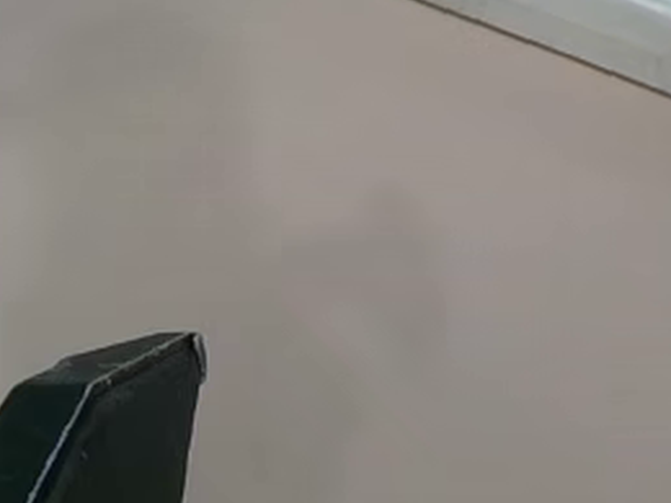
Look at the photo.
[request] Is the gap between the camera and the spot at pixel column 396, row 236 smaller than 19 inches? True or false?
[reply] True.
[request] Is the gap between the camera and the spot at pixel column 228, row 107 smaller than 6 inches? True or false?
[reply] False.
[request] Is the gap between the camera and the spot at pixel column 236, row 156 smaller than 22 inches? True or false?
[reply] True.
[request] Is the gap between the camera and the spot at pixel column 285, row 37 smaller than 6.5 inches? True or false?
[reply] False.
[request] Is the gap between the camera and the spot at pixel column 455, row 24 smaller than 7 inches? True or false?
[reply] False.
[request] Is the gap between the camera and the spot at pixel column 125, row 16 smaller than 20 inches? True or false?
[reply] True.
